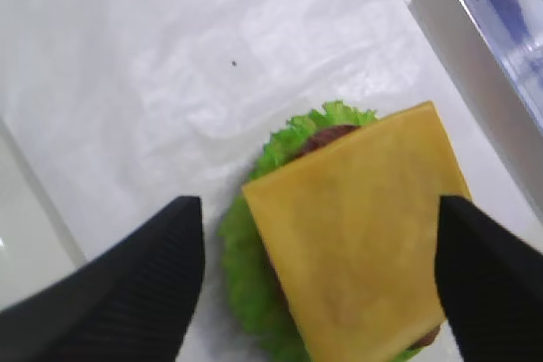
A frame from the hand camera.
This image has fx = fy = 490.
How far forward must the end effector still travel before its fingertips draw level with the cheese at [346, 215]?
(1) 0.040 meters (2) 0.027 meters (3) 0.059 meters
3
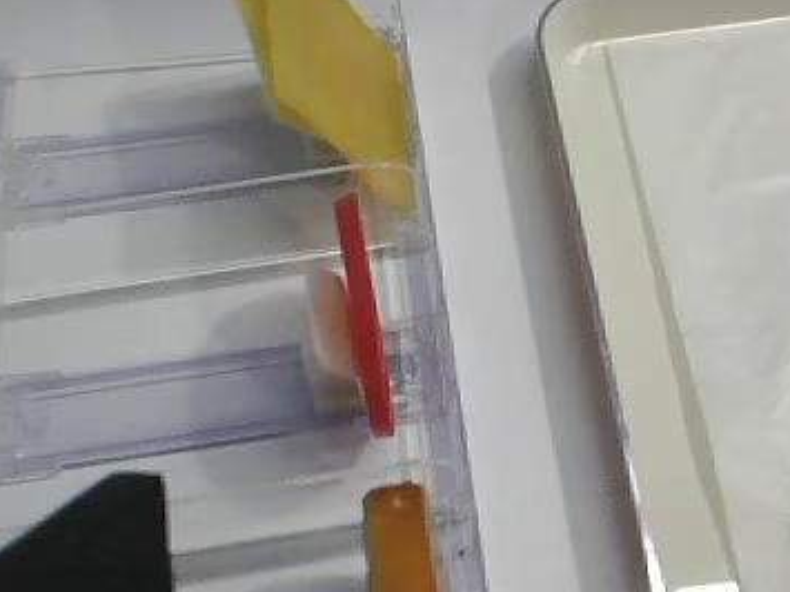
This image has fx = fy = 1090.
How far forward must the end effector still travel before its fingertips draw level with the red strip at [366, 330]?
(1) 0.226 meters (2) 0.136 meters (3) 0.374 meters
1
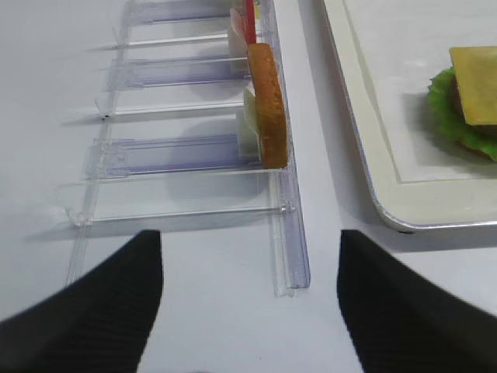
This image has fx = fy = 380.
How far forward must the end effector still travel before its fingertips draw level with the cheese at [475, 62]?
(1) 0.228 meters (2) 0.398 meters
1
